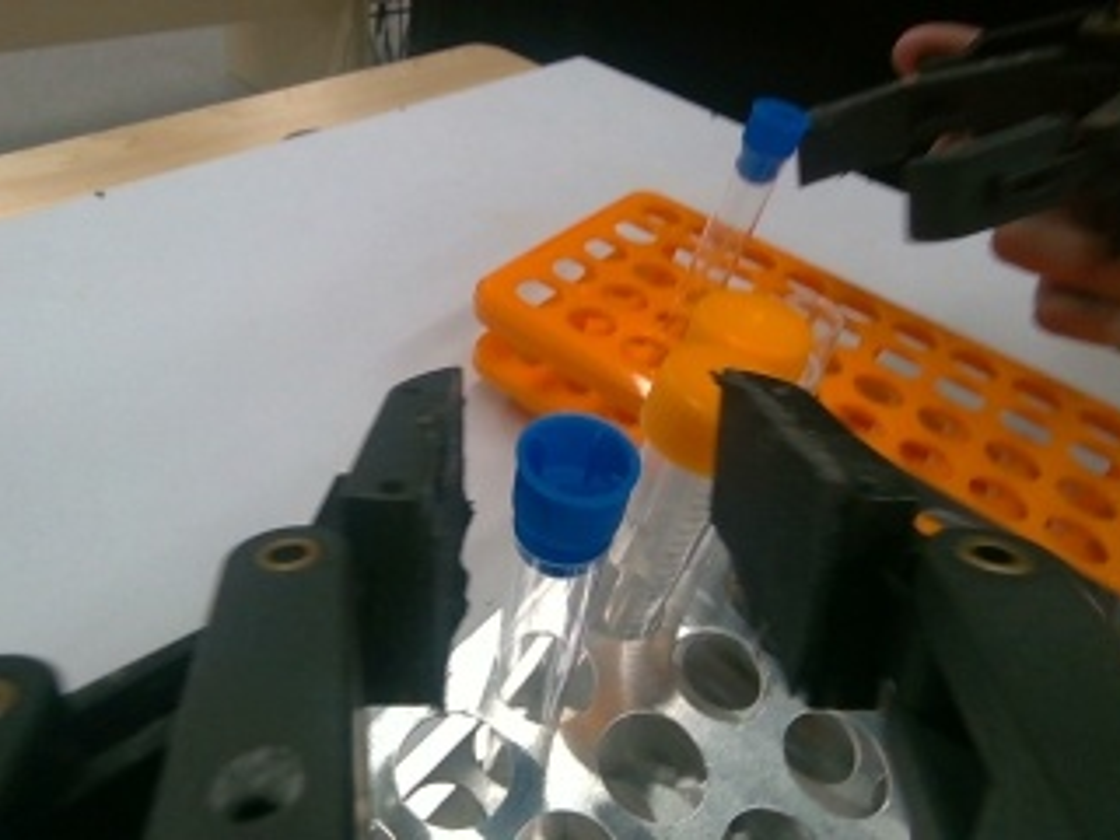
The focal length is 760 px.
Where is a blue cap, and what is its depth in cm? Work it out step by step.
Position in the image: (775, 131)
Edges: (759, 179), (784, 103)
Size in the image = √((784 − 759)² + (179 − 103)²) = 80 px
Real size ≈ 2.2 cm
Depth = focal length × real size / size in the image = 760 × 2.2 / 80 = 20.9 cm
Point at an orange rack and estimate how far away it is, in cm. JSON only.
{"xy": [1083, 481], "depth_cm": 23.7}
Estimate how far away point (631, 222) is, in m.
0.321
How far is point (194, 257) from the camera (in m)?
0.341
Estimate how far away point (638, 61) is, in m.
1.286
